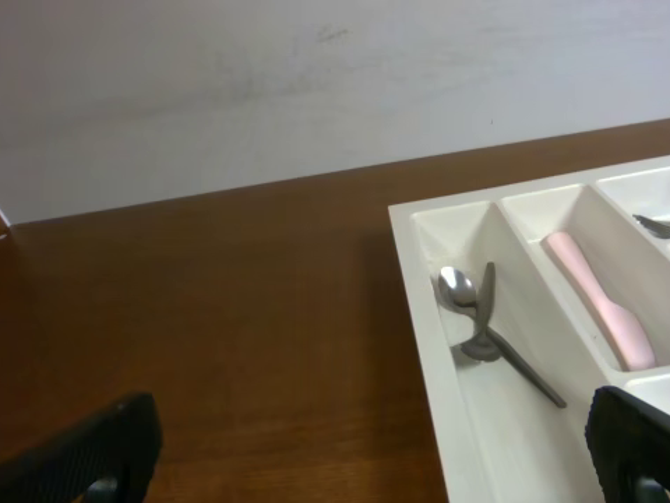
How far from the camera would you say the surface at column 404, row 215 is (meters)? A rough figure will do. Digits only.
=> 0.38
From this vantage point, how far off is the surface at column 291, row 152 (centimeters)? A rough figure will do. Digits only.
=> 61
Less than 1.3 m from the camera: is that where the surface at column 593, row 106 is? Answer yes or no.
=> yes
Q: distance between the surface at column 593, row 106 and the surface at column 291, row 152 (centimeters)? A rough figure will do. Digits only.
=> 40
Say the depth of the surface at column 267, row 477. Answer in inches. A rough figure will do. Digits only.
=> 11
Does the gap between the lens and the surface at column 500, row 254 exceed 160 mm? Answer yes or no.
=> yes
